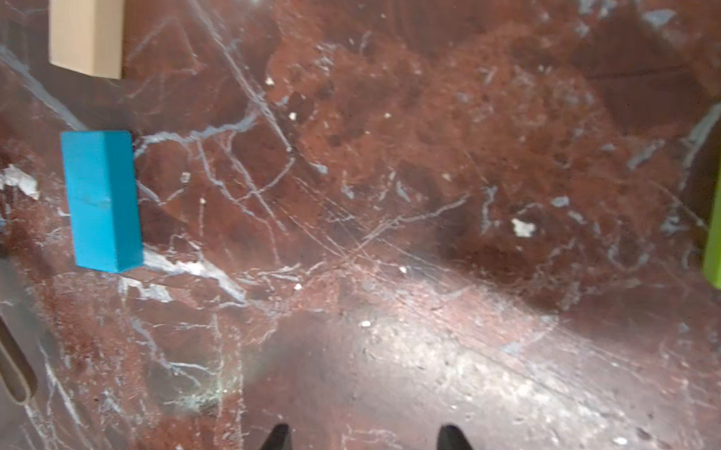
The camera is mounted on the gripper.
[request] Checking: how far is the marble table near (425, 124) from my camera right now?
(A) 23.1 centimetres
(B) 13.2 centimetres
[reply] B
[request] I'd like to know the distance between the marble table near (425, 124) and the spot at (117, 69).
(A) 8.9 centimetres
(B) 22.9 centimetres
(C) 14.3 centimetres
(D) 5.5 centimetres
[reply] C
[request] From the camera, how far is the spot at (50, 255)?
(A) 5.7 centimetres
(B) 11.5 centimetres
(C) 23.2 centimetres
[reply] C
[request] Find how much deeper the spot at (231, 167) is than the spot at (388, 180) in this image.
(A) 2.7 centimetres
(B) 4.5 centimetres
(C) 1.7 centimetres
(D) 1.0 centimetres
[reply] A
